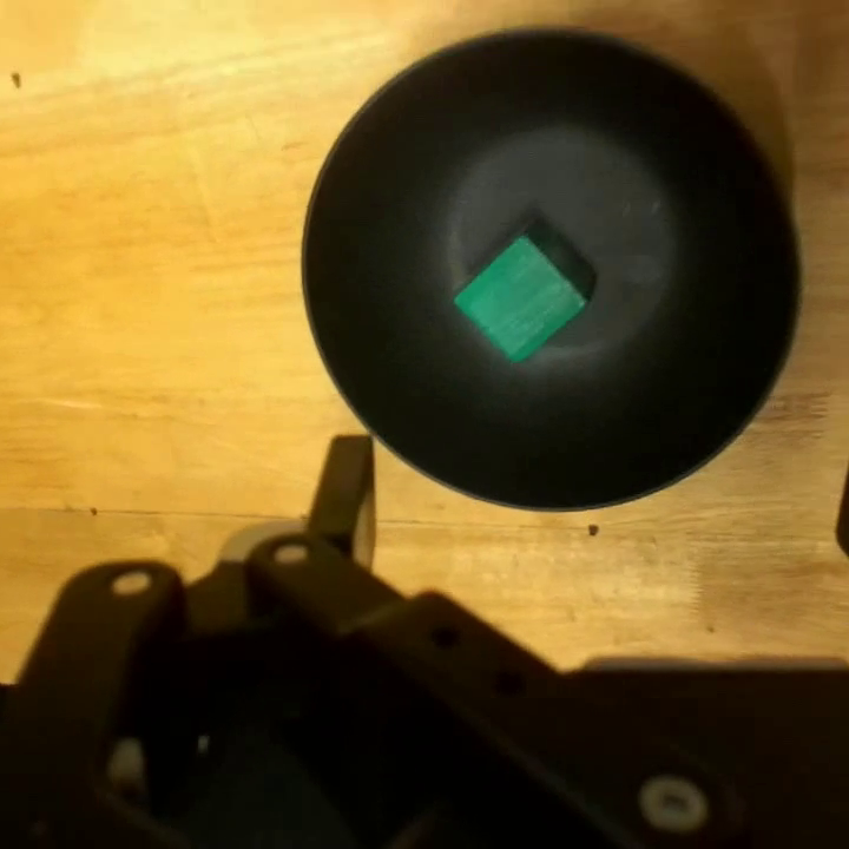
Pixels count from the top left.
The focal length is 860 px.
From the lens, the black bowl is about 13.4 inches away.
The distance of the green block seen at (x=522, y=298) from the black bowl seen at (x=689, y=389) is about 2.9 inches.
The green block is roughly 1.9 inches across.
